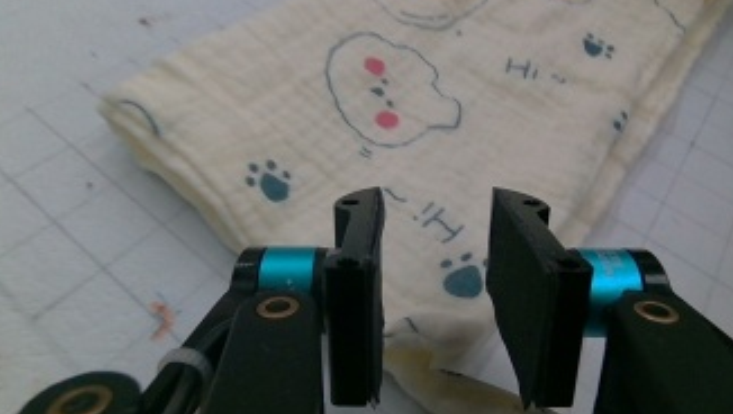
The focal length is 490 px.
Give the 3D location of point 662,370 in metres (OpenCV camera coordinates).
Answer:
(0.035, 0.019, 0.055)

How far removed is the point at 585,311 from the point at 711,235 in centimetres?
12.7

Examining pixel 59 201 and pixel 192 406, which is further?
pixel 59 201

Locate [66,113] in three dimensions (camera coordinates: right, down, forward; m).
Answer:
(-0.104, -0.032, 0.174)

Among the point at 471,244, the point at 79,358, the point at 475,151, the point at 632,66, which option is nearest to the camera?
the point at 79,358

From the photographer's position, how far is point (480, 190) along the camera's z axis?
0.17 meters

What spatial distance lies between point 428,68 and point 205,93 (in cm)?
8.9

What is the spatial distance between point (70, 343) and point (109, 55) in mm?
118

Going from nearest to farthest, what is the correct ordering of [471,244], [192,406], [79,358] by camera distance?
[192,406], [79,358], [471,244]

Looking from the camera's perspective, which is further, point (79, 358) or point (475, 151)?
point (475, 151)

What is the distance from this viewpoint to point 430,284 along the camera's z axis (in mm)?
132

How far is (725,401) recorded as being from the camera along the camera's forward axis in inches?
1.98

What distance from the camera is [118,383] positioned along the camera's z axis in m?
0.06

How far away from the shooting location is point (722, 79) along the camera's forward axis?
0.22m

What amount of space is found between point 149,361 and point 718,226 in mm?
186

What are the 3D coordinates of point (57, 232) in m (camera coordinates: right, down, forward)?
(-0.089, 0.007, 0.145)

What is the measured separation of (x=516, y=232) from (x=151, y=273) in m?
0.10

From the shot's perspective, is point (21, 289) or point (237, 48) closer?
point (21, 289)

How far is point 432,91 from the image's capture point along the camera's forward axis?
0.19 meters

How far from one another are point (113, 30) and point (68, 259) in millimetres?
110

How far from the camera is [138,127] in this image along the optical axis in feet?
0.50

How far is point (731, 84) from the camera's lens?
0.22m

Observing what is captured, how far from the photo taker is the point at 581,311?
0.07 metres
